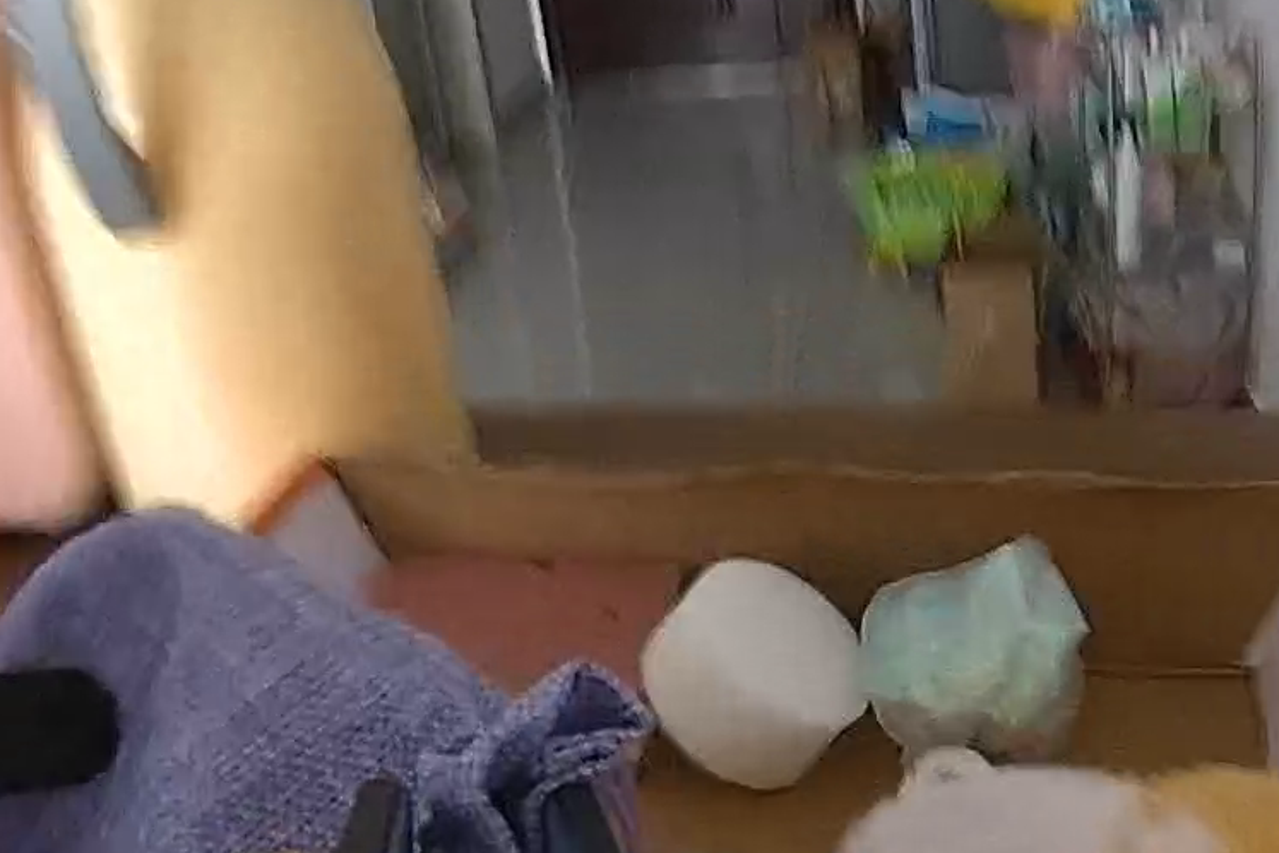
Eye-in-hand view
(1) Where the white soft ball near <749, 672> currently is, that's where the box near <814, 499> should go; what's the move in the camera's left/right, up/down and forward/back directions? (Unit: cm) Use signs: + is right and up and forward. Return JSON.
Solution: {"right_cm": -2.7, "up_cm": -4.7, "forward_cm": -3.4}
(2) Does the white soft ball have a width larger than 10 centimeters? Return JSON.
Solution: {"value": false}
